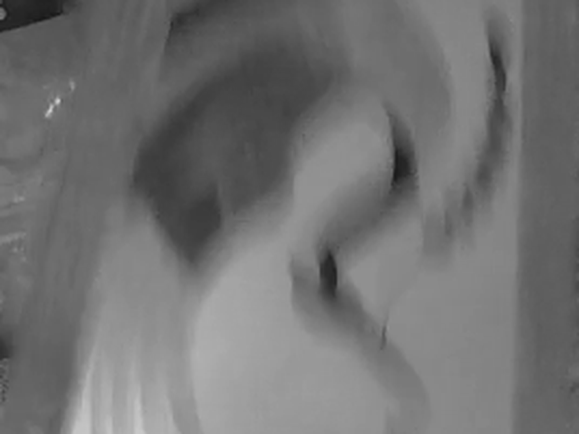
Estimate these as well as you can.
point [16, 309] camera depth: 15.1 in
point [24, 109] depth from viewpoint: 11.6 in
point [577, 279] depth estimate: 12.1 in
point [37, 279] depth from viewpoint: 14.7 in
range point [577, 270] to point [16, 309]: 9.5 in
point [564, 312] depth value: 12.4 in
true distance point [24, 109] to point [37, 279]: 4.1 in
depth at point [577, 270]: 12.1 in
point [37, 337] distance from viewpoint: 15.2 in
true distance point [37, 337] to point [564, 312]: 9.1 in
